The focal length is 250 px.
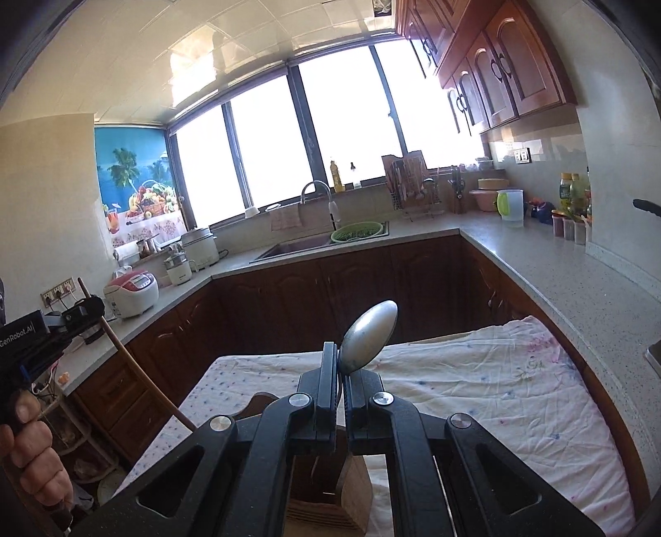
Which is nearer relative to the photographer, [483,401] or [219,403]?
[483,401]

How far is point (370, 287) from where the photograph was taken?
1288 mm

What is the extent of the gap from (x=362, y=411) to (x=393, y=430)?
15 mm

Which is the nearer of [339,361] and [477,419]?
[339,361]

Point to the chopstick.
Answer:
(146, 378)

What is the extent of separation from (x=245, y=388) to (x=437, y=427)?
0.50 m

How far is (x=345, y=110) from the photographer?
159.5cm

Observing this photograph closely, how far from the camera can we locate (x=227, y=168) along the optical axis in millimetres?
1920

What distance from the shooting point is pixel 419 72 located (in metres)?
1.24

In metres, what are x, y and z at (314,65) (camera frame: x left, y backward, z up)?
(0.172, -1.472, 1.738)

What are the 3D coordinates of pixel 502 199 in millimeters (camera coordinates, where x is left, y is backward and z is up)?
(-700, -861, 353)

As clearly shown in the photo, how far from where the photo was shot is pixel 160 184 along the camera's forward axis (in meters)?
1.76

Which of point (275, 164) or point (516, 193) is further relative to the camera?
point (275, 164)

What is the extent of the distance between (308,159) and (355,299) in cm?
117.0

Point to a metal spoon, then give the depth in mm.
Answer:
(367, 336), 101 mm

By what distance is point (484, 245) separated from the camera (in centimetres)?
77.9

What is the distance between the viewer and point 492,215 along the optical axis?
45.94 inches

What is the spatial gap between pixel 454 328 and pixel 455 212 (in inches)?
27.27

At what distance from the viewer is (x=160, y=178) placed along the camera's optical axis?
175.5 cm
